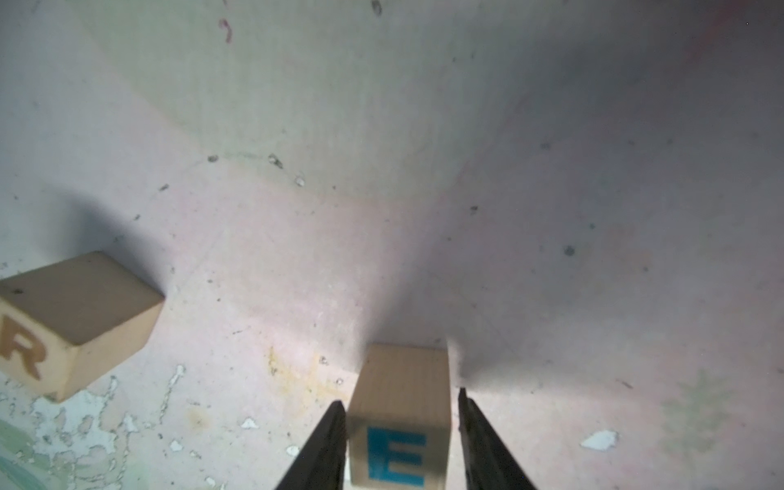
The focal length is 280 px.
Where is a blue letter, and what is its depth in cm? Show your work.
Position in the image: (382, 455)
Opposite edges: (367, 452), (422, 460)
Apparent span = √((422 − 367)² + (460 − 452)²) = 56 px
Physical span ≈ 1.5 cm
Distance = focal length × physical span ÷ apparent span = 280 × 1.5 ÷ 56 = 7.5 cm
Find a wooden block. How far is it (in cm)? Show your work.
Position in the image: (398, 417)
Opposite edges: (346, 414), (451, 421)
Apparent span = √((451 − 346)² + (421 − 414)²) = 105 px
Physical span ≈ 2.8 cm
Distance = focal length × physical span ÷ apparent span = 280 × 2.8 ÷ 105 = 7.5 cm
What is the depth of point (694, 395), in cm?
9.0
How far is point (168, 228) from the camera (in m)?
0.097
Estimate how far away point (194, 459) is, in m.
0.135
